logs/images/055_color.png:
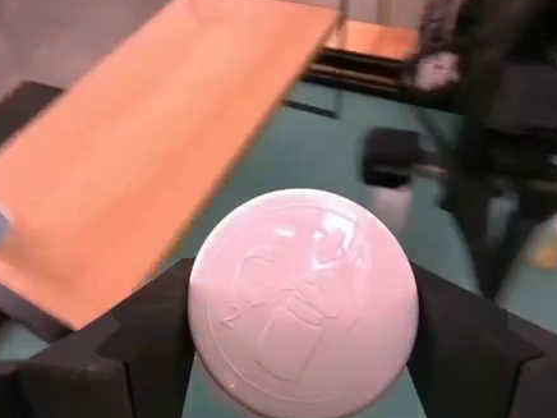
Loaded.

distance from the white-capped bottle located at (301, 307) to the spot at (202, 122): 28.7 cm.
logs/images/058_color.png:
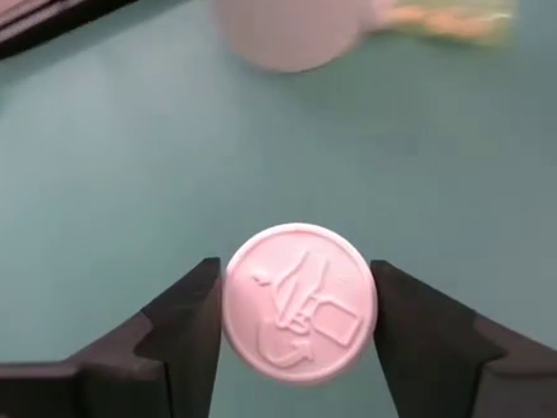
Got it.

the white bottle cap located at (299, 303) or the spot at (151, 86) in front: The white bottle cap located at (299, 303).
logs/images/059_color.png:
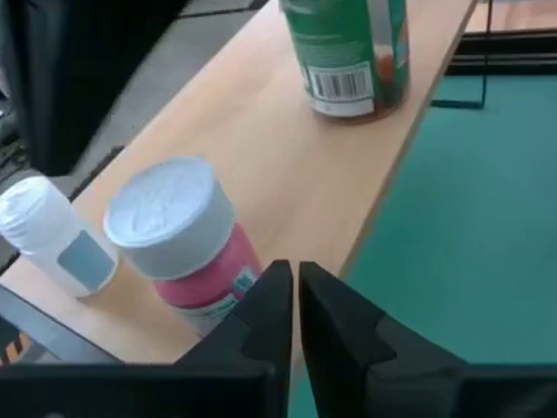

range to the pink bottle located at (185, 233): 11.4 cm.
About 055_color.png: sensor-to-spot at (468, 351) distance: 7.3 cm.
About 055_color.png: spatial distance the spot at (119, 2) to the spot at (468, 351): 296.3 cm.
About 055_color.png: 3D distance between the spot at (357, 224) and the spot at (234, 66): 33.7 cm.
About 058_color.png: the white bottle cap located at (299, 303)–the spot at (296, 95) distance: 17.6 cm.
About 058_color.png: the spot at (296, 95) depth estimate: 24.6 cm.
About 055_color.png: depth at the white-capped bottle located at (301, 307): 8.5 cm.
